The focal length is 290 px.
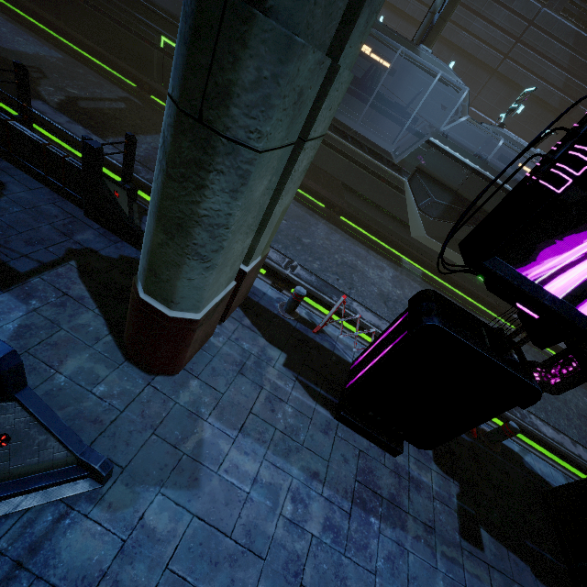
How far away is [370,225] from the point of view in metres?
12.6

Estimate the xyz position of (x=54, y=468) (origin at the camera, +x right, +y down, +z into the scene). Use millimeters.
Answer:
(-2062, 1508, 2533)

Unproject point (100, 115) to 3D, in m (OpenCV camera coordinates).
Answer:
(-6.72, -6.21, 10.21)

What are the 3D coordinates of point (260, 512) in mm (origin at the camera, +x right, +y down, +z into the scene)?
(-352, 2363, 3170)

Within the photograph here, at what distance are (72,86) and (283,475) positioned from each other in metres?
14.6

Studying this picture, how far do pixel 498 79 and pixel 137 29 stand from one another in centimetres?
2374

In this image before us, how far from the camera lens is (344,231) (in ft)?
41.6

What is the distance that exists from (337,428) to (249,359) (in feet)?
5.41

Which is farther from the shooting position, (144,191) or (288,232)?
(288,232)

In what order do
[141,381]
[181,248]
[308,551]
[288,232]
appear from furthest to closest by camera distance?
[288,232] → [141,381] → [308,551] → [181,248]

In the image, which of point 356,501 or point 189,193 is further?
point 356,501

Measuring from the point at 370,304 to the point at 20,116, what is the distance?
9.27m

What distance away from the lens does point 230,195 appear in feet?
7.21

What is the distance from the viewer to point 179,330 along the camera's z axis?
123 inches

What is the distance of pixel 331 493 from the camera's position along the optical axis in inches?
143

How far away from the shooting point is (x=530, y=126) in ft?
71.9

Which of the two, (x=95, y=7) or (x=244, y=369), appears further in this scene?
(x=95, y=7)

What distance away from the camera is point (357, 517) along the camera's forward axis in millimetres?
3574

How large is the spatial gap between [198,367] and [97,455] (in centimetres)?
156

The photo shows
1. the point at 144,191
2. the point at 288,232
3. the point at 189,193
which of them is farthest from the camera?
the point at 288,232

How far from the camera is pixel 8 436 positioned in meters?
2.30

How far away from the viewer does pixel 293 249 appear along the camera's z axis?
381 inches

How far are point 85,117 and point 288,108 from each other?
1114cm
